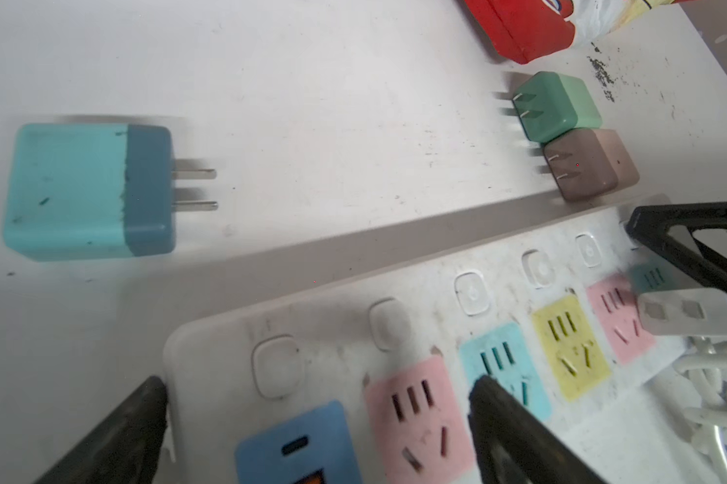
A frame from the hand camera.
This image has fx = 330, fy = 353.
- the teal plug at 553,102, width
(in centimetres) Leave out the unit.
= 4.9
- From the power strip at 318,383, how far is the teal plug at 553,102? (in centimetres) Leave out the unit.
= 22.9
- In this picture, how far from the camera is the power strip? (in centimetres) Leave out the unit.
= 9.9
